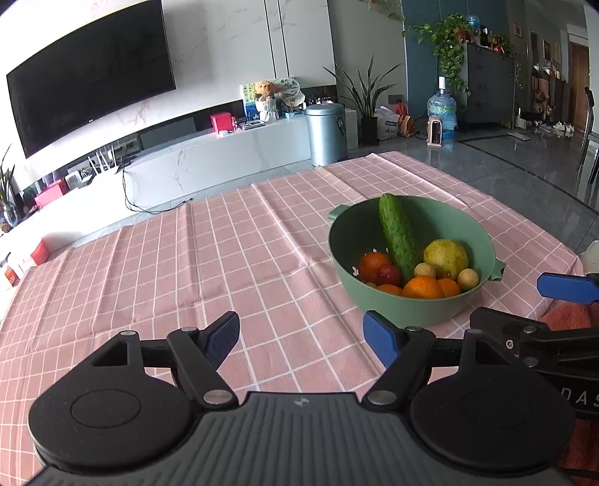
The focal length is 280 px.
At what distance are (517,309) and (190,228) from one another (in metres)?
0.57

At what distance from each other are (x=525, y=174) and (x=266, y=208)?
6.542 feet

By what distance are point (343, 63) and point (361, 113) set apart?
44.5 centimetres

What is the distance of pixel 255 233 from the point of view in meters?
0.48

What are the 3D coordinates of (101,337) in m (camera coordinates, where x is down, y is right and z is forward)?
(0.129, -0.293, 0.319)

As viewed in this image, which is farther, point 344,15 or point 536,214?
point 344,15

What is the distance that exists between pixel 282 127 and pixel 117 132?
1.14 metres

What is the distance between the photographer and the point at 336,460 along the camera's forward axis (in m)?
0.04

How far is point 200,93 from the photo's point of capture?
5.163 feet

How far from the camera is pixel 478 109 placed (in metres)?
2.16

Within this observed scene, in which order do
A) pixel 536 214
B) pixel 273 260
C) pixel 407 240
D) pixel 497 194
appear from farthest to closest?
pixel 497 194, pixel 536 214, pixel 273 260, pixel 407 240

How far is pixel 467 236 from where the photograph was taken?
1.044ft

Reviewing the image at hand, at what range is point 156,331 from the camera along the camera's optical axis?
326 millimetres

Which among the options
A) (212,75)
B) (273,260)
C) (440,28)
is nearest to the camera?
(273,260)

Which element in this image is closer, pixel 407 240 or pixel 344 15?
pixel 407 240

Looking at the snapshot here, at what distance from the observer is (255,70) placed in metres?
1.63

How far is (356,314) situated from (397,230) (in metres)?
0.11

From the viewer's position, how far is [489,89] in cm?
207.0

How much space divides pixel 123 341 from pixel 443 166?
1.93 meters

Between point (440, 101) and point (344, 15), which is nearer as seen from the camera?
point (344, 15)

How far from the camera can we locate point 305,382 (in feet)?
0.85

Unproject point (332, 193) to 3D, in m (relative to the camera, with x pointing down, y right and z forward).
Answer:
(-0.118, 0.065, 0.573)

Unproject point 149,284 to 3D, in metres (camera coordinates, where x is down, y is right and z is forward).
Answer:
(0.057, -0.247, 0.406)
